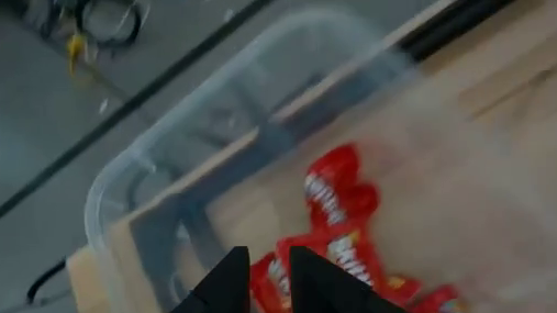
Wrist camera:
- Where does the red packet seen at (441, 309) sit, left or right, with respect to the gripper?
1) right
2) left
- 1) right
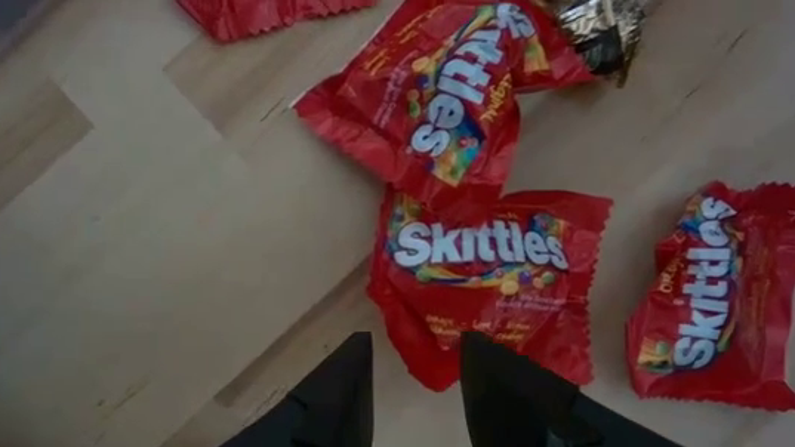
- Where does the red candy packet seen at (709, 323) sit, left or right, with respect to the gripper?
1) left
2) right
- 2) right
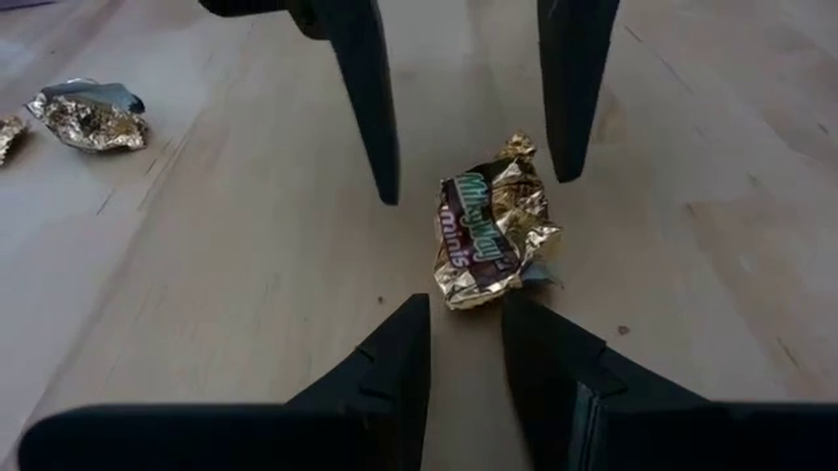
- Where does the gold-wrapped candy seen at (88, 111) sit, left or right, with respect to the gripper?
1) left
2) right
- 1) left
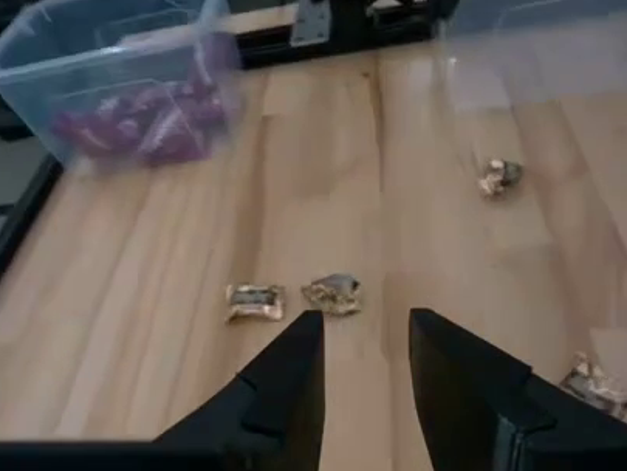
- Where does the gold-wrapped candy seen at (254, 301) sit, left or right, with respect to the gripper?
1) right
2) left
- 2) left
